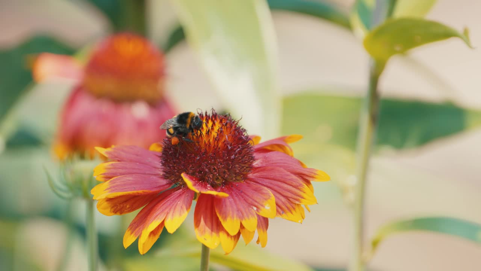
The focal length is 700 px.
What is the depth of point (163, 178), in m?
0.221
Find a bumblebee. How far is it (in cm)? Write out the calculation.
Location: (182, 126)
Edge pixels: (167, 133), (200, 118)
Apparent size = √((200 − 167)² + (133 − 118)²) = 36 px
Real size ≈ 1.2 cm
Depth = focal length × real size / apparent size = 700 × 1.2 / 36 = 23.3 cm
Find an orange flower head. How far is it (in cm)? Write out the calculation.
Location: (214, 181)
Edge pixels: (91, 191), (328, 180)
Apparent size = √((328 − 91)² + (191 − 180)²) = 237 px
Real size ≈ 7.2 cm
Depth = focal length × real size / apparent size = 700 × 7.2 / 237 = 21.3 cm
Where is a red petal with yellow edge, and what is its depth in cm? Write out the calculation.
Location: (130, 185)
Edge pixels: (90, 190), (169, 181)
Apparent size = √((169 − 90)² + (190 − 181)²) = 80 px
Real size ≈ 2.4 cm
Depth = focal length × real size / apparent size = 700 × 2.4 / 80 = 21.0 cm
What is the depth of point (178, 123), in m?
0.221
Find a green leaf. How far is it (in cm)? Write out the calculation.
Location: (406, 36)
Edge pixels: (364, 43), (466, 29)
Apparent size = √((466 − 364)² + (43 − 29)²) = 103 px
Real size ≈ 4.0 cm
Depth = focal length × real size / apparent size = 700 × 4.0 / 103 = 27.2 cm
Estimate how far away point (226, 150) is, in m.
0.227
